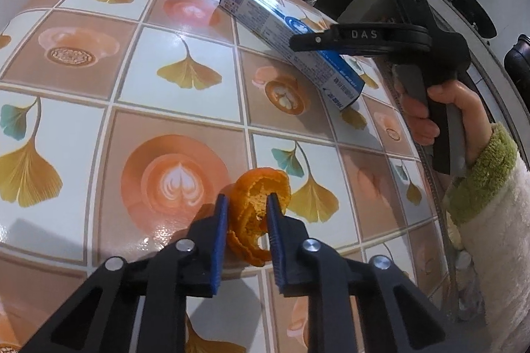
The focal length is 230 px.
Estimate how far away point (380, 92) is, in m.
0.341
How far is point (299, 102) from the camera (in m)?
0.220
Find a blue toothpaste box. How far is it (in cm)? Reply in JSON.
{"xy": [253, 8], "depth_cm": 23.5}
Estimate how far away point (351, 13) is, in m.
0.874
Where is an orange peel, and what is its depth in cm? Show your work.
Pixel: (248, 195)
Opposite edges: (239, 257), (269, 167)
Size in pixels = sqrt((269 - 239)^2 + (257 - 167)^2) = 95 px
Real size ≈ 5.1 cm
Depth = focal length * real size / size in pixels = 230 * 5.1 / 95 = 12.3 cm
